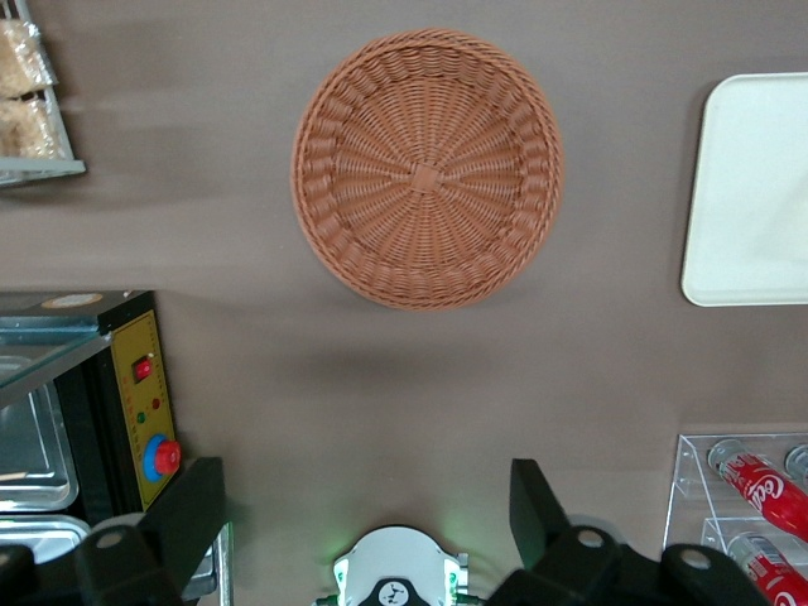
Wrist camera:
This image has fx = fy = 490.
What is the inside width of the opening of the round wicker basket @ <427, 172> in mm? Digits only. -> 275
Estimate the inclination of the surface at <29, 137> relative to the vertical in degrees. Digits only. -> 81
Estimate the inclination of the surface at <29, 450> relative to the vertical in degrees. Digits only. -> 88
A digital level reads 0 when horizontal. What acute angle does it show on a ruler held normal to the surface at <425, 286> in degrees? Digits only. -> 41
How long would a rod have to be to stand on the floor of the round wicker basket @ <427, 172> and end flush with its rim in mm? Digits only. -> 46
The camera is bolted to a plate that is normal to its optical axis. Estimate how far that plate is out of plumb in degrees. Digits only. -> 74
